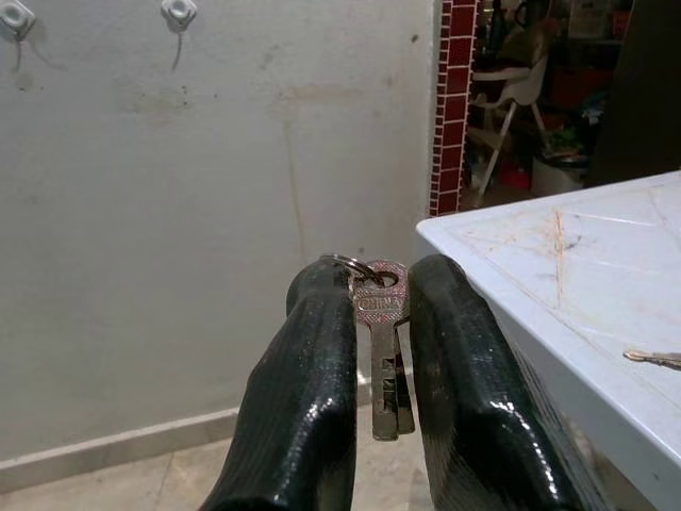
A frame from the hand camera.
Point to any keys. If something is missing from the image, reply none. [382, 351]
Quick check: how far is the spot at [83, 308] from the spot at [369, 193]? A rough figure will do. roughly 63 centimeters
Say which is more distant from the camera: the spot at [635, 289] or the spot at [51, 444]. the spot at [51, 444]
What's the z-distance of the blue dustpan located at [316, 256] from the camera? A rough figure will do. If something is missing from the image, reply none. none
